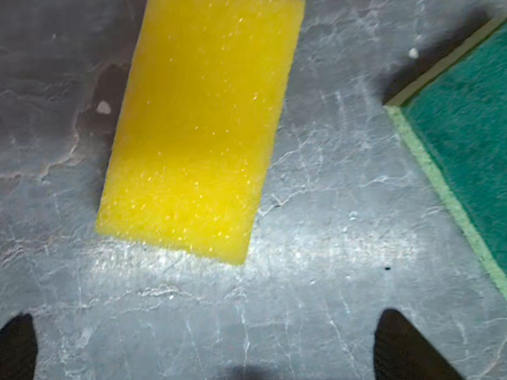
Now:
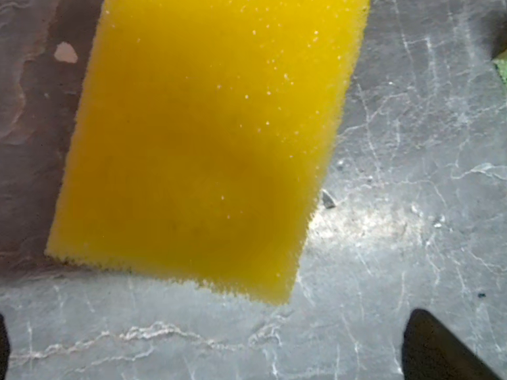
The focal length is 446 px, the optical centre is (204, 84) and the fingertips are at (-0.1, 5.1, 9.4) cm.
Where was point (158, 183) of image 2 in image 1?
[161, 189]
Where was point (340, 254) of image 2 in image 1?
[285, 238]
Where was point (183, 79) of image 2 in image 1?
[175, 124]
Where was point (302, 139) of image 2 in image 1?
[249, 159]
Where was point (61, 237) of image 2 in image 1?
[101, 227]
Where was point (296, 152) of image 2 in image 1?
[246, 168]
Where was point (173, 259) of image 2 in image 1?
[171, 241]
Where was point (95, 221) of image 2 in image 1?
[123, 211]
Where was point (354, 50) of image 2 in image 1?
[280, 104]
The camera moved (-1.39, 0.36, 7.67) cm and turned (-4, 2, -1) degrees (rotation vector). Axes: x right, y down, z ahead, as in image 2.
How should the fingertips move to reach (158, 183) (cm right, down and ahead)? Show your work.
In image 1: (161, 189)
Lens distortion: small, but non-square pixels can throw off triangulation
Depth ~ 11.5 cm
Right of the camera ~ -1.2 cm
Down from the camera ~ 2.4 cm
From the fingertips = (right, down, depth) - fingertips = (-1.2, 2.4, 11.5) - (-0.1, 5.1, 9.4) = (-1.1, -2.7, 2.1) cm
Between the fingers? no
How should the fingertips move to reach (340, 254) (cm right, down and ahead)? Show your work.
In image 1: (285, 238)
Lens distortion: small
Corrected for the turn = (285, 238) rotated by (4, -2, 1) degrees = (265, 204)
Parallax in x = 265 - 340 = -75 px
Pixels from centre = 265 - 204 = 61 px
Depth = (focal length * move right - pixels from centre * move ahead) / parallax = (446 * (-1.39) - 61 * 7.67) / (-75) = (-619.94 - 467.87) / (-75) = -1087.81 / (-75) = 14.5 cm
Right of the camera ~ 4.4 cm
Down from the camera ~ 5.2 cm
From the fingertips = (right, down, depth) - fingertips = (4.4, 5.2, 14.5) - (-0.1, 5.1, 9.4) = (4.5, 0.1, 5.1) cm
Between the fingers? no
